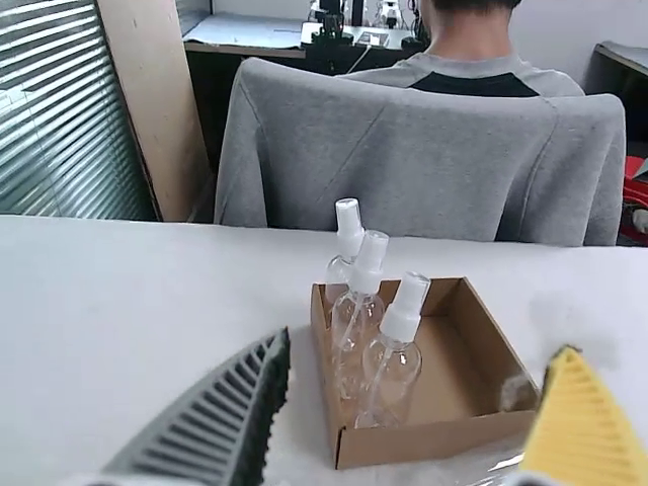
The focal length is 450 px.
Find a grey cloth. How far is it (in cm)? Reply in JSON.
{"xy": [437, 166], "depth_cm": 53.4}
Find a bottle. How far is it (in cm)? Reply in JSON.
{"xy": [392, 359], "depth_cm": 31.3}
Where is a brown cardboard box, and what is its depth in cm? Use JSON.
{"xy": [469, 358], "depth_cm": 42.3}
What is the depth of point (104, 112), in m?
1.077
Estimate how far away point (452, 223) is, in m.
0.579
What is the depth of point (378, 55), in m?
1.088
